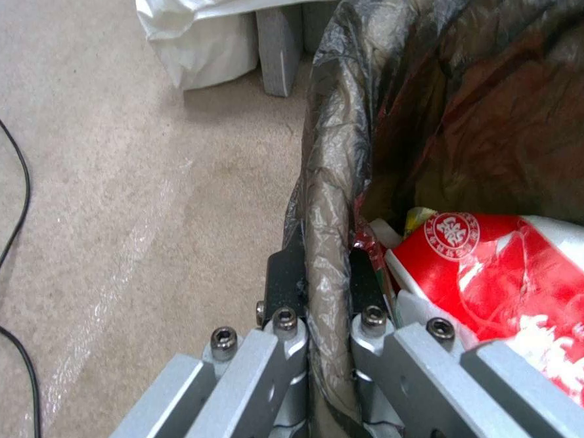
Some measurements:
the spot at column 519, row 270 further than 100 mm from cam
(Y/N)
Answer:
Y
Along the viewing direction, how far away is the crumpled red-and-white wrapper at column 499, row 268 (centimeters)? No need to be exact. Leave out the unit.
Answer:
21
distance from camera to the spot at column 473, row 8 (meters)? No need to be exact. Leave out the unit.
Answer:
0.15
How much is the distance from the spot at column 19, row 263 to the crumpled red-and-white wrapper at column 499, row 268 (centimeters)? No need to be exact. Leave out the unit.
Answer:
70
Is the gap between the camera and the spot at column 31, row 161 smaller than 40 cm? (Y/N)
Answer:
N
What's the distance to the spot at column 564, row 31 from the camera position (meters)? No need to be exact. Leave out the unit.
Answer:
0.16
